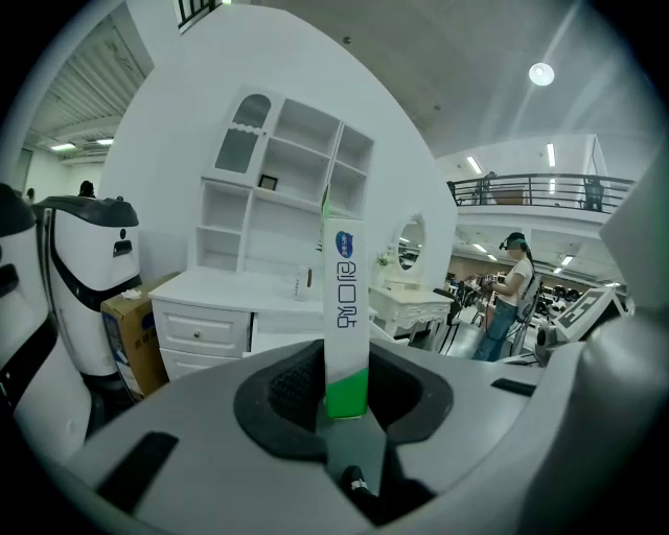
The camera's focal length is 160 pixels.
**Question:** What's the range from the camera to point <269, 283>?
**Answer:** 86.3 cm

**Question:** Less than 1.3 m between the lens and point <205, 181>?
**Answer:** yep

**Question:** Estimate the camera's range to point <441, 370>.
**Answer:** 5.8 cm

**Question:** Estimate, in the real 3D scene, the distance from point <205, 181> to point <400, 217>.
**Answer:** 163.9 cm

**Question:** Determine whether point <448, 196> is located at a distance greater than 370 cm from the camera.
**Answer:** nope

